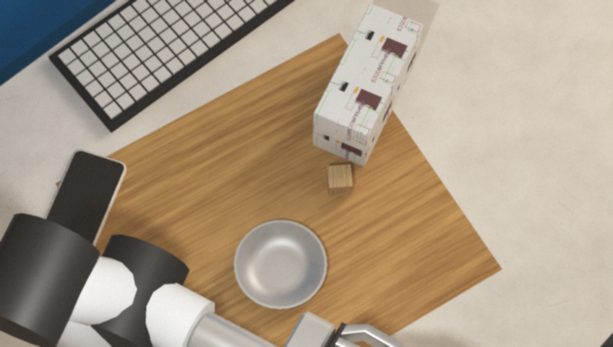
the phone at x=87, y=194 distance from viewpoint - 1.41 metres
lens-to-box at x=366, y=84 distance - 1.37 metres
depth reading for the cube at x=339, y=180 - 1.40 metres
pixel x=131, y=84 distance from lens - 1.46 metres
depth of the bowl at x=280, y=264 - 1.38 metres
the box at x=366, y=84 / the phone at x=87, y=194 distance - 0.36 metres
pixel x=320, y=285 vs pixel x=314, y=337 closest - pixel x=314, y=337
